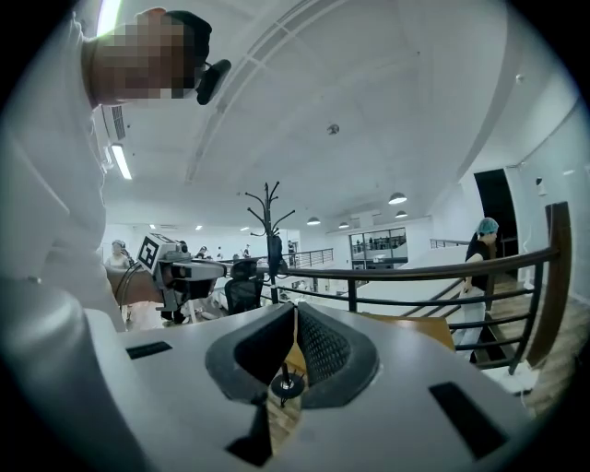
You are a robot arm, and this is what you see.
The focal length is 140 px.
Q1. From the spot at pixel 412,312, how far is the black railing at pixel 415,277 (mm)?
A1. I'd say 1735 millimetres.

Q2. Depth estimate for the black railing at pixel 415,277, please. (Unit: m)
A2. Approximately 0.699 metres.

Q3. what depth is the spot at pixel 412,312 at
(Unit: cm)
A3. About 165.1 centimetres.

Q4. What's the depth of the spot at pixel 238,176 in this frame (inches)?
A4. It's about 148.7 inches away.

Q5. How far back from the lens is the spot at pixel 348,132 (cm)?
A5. Roughly 252.3 centimetres from the viewpoint.

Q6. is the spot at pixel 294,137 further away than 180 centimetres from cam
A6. yep

